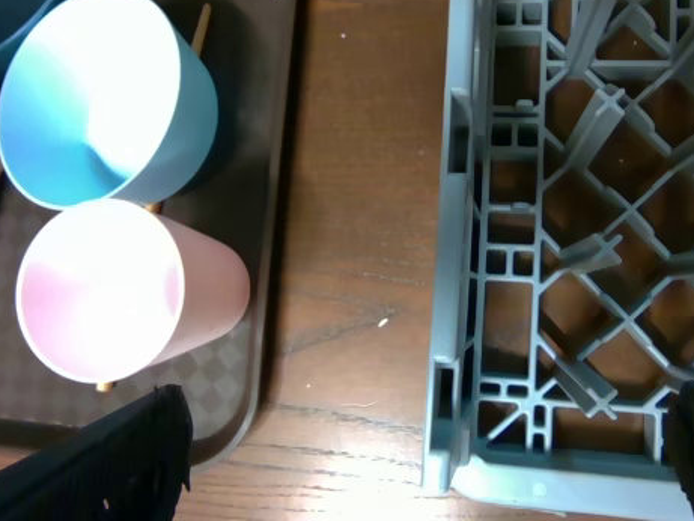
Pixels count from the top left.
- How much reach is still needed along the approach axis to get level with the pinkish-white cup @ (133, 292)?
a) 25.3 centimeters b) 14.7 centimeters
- b
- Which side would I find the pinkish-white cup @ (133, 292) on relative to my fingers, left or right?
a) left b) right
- a
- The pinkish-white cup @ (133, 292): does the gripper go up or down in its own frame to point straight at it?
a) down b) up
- a
